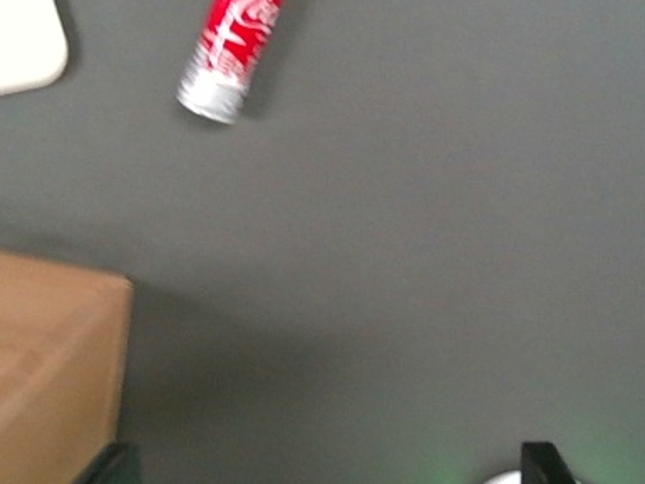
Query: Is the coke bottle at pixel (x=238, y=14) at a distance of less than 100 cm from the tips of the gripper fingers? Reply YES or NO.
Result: YES.
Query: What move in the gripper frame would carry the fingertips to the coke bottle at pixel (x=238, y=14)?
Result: Left 9.5 cm, up 18.3 cm, forward 39.5 cm.
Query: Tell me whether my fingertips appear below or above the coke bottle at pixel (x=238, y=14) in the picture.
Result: Below.
